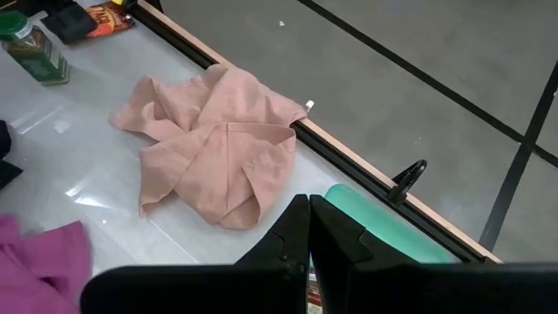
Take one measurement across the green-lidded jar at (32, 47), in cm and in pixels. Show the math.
Physical size: about 5.4 cm
Opposite edges: (18, 62), (44, 36)
Size in pixels = sqrt((44 - 18)^2 + (62 - 36)^2) = 37 px
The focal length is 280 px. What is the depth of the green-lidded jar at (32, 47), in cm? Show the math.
Distance = focal length * physical size / size in pixels = 280 * 5.4 / 37 = 40.9 cm
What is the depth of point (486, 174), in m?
1.539
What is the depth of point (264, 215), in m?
0.424
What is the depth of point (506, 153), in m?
1.611
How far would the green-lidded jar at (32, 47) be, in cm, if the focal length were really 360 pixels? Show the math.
Distance = focal length * physical size / size in pixels = 360 * 5.4 / 37 = 52.5 cm
